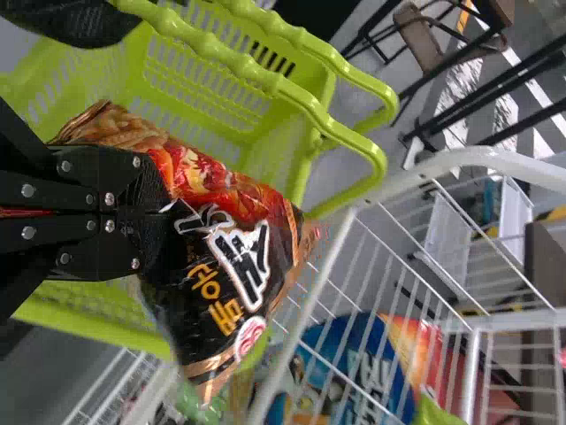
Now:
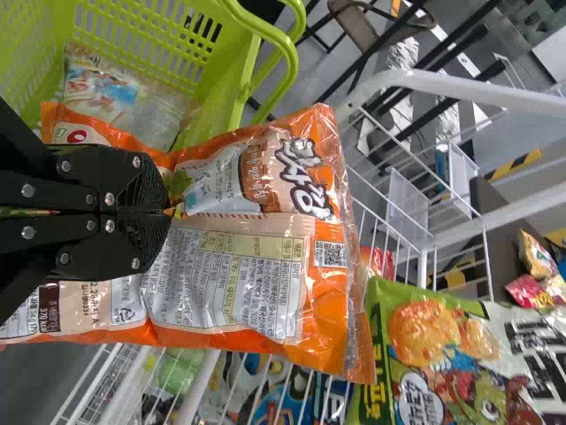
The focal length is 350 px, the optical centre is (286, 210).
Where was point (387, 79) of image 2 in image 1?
[469, 157]
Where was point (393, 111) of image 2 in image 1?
[446, 131]
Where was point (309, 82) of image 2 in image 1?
[362, 94]
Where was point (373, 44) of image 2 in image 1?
[437, 65]
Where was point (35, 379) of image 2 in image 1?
[57, 370]
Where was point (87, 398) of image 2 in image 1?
[101, 410]
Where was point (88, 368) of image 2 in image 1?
[107, 369]
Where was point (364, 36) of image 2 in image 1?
[428, 53]
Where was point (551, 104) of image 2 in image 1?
out of view
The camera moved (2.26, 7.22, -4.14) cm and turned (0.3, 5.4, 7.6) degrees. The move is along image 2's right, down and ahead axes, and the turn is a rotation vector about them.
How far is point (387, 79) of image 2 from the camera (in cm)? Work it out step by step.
In image 1: (469, 157)
Lens distortion: small
Corrected for the turn = (469, 157) rotated by (-0.3, -5.4, -7.6) degrees = (421, 140)
Parallax in y = 140 - 79 = 61 px
Pixels from centre = 140 - 210 = -70 px
Depth = (focal length × move down - pixels from centre × move ahead) / parallax = (350 × 7.22 - (-70) × (-4.14)) / 61 = (2527 - 289.8) / 61 = 2237.2 / 61 = 36.7 cm
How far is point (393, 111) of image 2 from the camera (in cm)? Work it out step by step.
In image 1: (446, 131)
Lens distortion: small
Corrected for the turn = (446, 131) rotated by (-0.3, -5.4, -7.6) degrees = (396, 118)
Parallax in y = 118 - 111 = 7 px, too small to triangulate
Estimated depth ≈ 285.7 cm
